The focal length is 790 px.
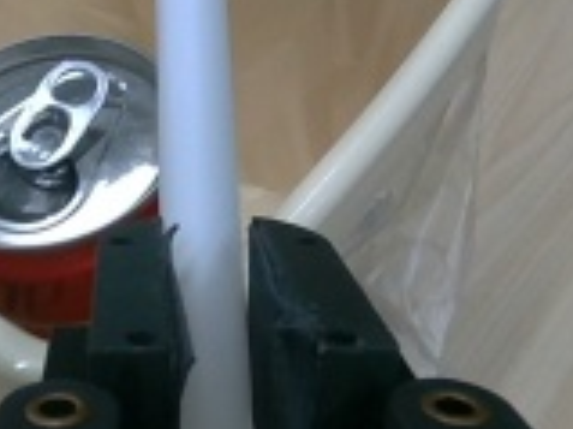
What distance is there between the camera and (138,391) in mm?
75

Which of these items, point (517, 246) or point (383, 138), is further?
point (517, 246)

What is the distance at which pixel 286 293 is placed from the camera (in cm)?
8.9

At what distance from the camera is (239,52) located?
0.270 metres

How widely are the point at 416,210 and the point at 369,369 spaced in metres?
0.120

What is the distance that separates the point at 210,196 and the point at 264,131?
18.2cm

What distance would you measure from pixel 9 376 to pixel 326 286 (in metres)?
0.062

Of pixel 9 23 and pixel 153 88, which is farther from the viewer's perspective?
pixel 9 23

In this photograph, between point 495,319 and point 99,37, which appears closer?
point 99,37

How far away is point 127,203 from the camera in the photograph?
0.136 metres

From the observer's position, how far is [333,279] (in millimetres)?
93

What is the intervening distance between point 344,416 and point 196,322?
0.028 metres

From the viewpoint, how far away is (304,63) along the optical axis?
0.259m

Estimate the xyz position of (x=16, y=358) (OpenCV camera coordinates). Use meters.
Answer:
(-0.044, 0.024, 0.122)

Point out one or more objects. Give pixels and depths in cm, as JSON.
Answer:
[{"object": "red can", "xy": [48, 185], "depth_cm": 14.1}]

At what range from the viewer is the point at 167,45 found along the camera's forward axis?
0.417 feet

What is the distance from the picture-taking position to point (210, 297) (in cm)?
10.2

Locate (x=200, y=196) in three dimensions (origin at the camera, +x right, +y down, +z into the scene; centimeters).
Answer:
(-1.2, -0.2, 11.0)
